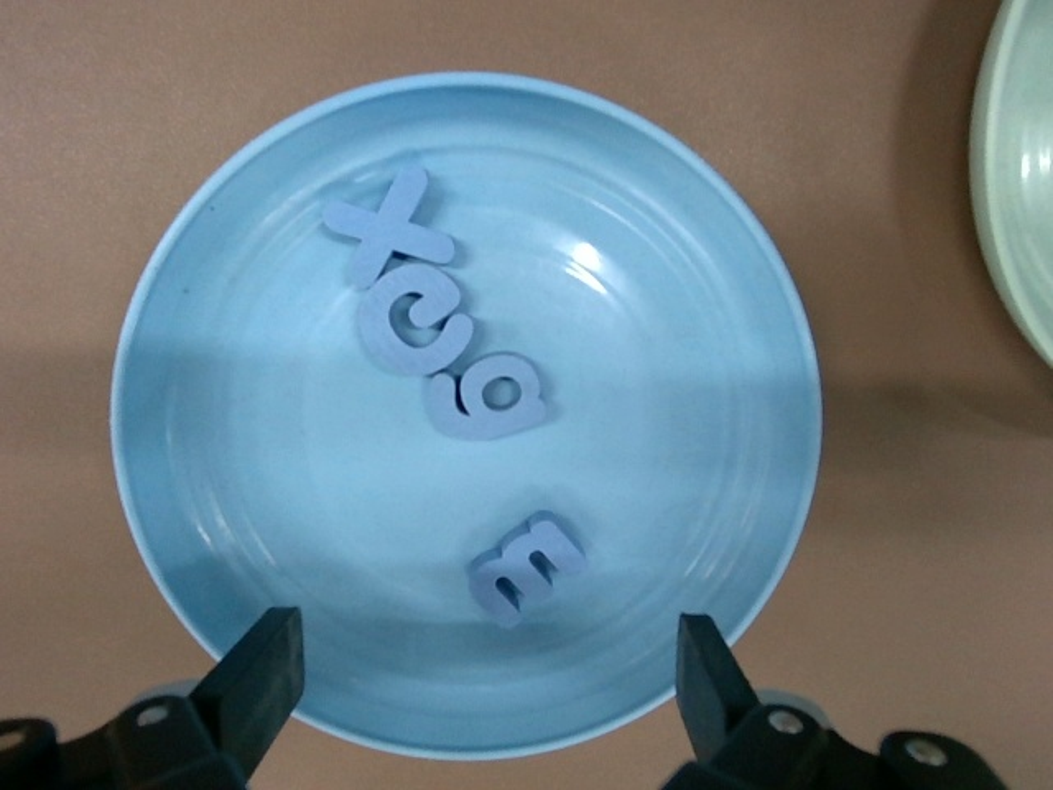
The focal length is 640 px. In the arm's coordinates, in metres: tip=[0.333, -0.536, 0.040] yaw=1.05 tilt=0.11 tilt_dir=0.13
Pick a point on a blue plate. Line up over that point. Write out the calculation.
Blue plate: pixel (287, 473)
Going straight down, the gripper lands at: (490, 576)
Error right in the picture ≈ -0.062 m
Error up in the picture ≈ 0.036 m
Picture right, in the arm's axes = (cos(yaw), sin(yaw)) = (cos(1.05), sin(1.05)) = (0.498, 0.867)
Picture up, in the arm's axes = (-sin(yaw), cos(yaw)) = (-0.867, 0.498)
Move = error right × picture right + error up × picture up = -0.062 × (0.498, 0.867) + 0.036 × (-0.867, 0.498) = (-0.062, -0.036) m
New position = tip + move = (0.333, -0.536) + (-0.062, -0.036) = (0.271, -0.572) m
Distance to move = √((-0.062)² + (-0.036)²) = 0.072 m
Lined up to begin with (within 0.02 m)? 0.072 ≥ 0.02, so no
